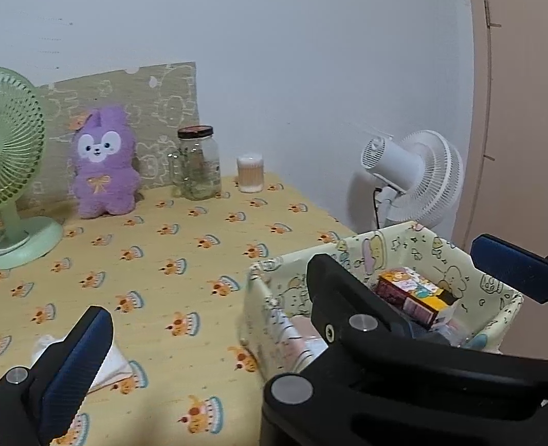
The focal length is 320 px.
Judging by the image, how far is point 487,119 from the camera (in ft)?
3.15

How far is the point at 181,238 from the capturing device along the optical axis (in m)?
0.49

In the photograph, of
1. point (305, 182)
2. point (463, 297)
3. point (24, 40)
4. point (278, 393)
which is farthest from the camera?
point (305, 182)

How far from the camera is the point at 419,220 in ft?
2.42

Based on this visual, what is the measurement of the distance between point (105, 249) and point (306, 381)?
0.48 meters

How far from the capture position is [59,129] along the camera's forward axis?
0.54 meters

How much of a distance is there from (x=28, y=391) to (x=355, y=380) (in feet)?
0.27

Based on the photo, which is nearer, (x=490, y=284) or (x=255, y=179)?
(x=490, y=284)

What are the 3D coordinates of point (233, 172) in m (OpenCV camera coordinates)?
(-0.098, -0.123, 0.760)

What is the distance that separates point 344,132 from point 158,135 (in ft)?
1.64

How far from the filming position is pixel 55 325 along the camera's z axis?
291mm

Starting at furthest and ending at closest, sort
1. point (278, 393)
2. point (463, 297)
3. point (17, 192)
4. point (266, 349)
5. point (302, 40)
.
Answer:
point (302, 40)
point (17, 192)
point (463, 297)
point (266, 349)
point (278, 393)

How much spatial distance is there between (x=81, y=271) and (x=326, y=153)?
68.0cm

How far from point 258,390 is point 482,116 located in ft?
4.01

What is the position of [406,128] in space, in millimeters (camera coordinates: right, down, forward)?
(445, -305, 949)

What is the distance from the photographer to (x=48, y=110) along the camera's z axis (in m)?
0.51

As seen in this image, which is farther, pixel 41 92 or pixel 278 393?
pixel 41 92

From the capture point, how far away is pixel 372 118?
876mm

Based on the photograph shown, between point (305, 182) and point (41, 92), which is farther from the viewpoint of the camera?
point (305, 182)

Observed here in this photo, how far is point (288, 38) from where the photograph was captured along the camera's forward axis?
67.8cm

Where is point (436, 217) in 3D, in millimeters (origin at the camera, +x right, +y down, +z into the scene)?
(411, -14, 724)

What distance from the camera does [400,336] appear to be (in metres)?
0.07

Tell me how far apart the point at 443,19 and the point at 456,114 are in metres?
0.37
